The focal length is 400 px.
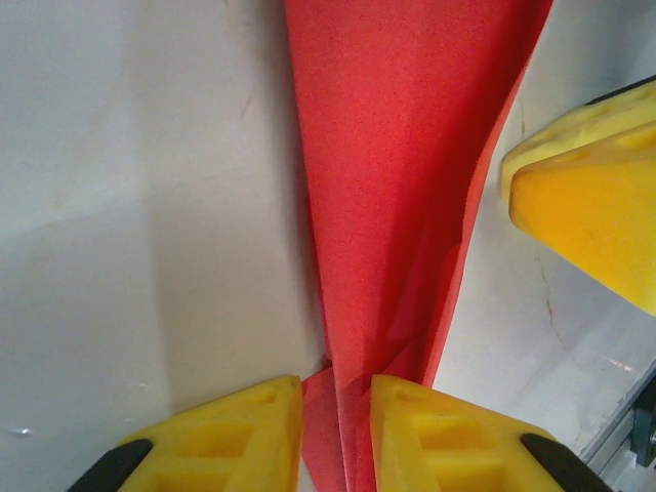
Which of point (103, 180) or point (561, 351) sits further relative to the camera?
point (561, 351)

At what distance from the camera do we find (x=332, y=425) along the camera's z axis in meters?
0.101

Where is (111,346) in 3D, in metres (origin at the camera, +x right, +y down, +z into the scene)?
(-0.037, 0.017, 0.068)

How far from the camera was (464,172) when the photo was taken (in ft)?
0.331

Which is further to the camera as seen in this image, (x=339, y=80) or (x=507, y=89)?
(x=507, y=89)

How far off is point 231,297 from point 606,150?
0.086 metres

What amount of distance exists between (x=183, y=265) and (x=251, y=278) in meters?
0.014

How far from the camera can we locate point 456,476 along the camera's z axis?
0.058m

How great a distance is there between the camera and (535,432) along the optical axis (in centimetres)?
6.6

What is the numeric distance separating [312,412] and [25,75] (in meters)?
0.084

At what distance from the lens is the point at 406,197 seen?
3.64 inches

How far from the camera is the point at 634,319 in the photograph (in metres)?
0.213

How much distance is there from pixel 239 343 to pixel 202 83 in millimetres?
49

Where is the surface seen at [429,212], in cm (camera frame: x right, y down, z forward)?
(2.5, -0.8, 9.8)

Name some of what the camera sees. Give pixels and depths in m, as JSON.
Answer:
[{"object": "paper", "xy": [400, 154], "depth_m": 0.088}]

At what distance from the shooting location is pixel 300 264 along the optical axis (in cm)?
8.5

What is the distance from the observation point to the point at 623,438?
0.264m

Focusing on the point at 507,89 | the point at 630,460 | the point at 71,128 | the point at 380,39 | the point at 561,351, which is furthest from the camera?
the point at 630,460
